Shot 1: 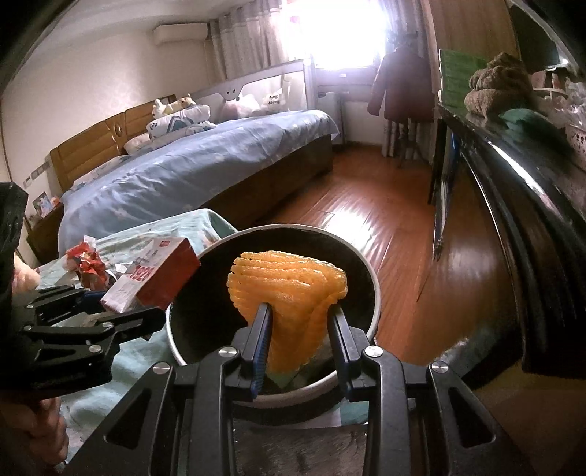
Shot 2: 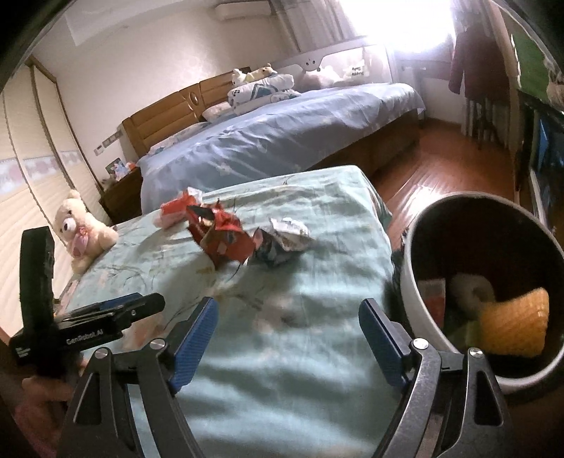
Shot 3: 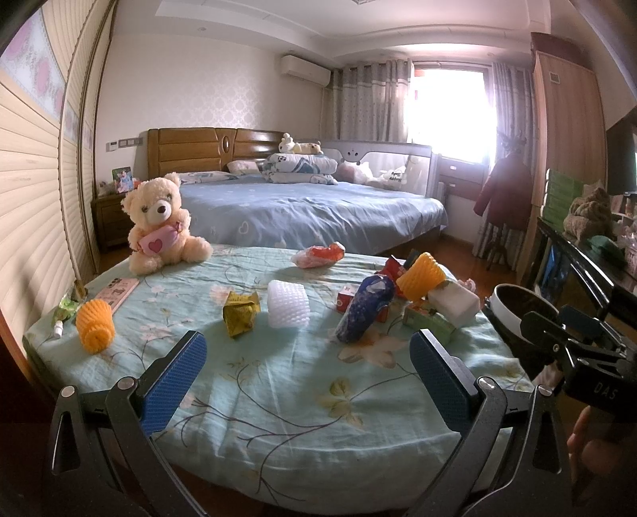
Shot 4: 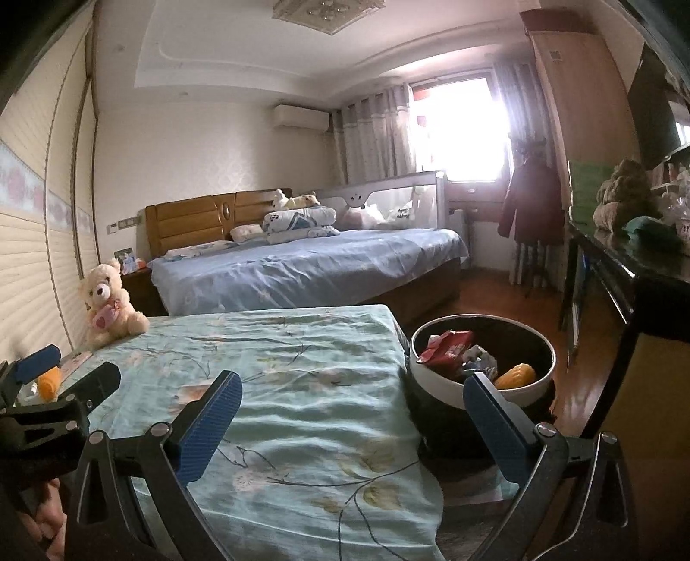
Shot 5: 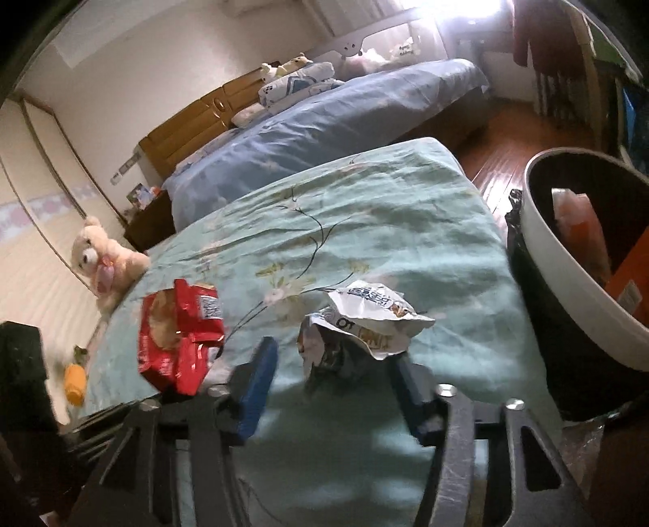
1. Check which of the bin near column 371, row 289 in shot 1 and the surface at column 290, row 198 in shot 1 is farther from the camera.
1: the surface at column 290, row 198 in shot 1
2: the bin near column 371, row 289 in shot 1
1
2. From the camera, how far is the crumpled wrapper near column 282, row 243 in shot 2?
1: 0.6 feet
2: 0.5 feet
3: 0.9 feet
1
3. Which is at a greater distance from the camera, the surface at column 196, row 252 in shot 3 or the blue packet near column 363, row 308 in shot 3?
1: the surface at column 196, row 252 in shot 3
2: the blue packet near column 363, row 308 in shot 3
1
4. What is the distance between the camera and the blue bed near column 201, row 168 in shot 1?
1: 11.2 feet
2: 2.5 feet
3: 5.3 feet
2
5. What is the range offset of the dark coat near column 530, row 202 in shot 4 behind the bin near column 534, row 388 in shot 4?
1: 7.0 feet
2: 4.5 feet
2
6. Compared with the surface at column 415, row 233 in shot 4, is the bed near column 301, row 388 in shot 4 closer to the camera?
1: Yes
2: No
1
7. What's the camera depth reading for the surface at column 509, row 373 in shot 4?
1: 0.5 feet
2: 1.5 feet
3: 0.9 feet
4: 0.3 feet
3
